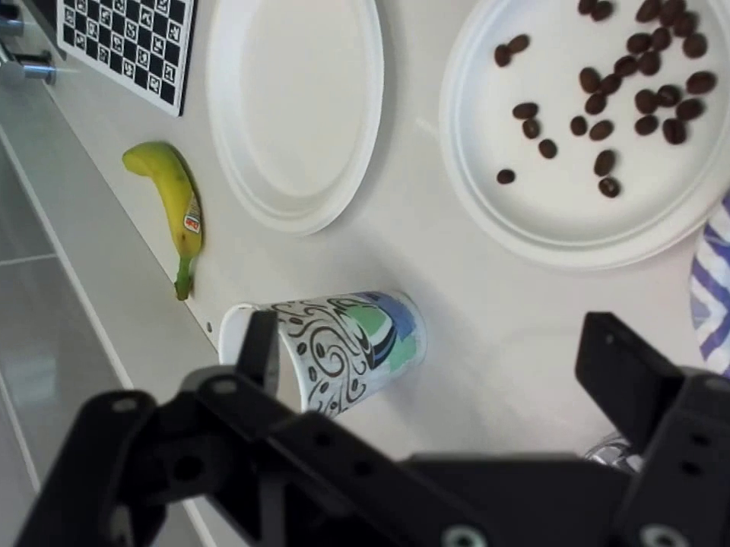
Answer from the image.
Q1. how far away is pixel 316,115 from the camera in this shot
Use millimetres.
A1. 406

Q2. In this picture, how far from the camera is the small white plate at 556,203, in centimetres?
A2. 28.7

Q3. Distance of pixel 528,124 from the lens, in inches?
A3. 11.4

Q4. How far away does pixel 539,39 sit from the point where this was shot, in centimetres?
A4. 28.0

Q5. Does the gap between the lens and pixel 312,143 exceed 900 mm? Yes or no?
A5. No

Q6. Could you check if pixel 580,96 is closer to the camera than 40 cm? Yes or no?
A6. Yes

